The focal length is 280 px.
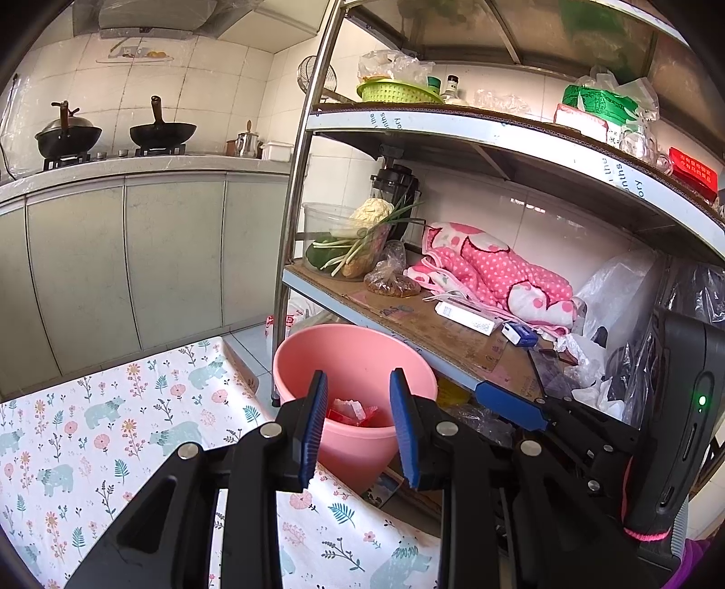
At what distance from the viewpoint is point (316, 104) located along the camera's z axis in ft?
1.67

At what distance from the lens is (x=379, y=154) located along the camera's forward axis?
798mm

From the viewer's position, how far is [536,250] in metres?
0.63

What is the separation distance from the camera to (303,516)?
19.9cm

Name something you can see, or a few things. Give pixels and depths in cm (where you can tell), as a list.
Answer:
- worktop [113, 426]
- pink bucket [363, 449]: 29.2 cm
- trash [351, 410]: 42.3 cm

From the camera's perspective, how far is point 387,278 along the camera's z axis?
1.995ft

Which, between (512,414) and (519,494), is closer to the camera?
(519,494)

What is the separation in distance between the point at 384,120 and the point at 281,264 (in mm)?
426

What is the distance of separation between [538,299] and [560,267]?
14.7cm

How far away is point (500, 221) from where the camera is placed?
0.68 metres

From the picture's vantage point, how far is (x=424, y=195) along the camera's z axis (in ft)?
2.65

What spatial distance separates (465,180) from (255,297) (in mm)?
985

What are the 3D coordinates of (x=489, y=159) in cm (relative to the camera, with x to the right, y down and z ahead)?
(25.8, -29.9, 46.2)

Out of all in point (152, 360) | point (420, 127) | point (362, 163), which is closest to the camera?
point (152, 360)

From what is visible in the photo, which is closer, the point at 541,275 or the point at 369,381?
the point at 369,381

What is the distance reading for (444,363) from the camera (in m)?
0.45

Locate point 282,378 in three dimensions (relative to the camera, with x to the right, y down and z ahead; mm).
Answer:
(-95, 84, 317)

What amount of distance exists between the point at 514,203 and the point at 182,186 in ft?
3.41
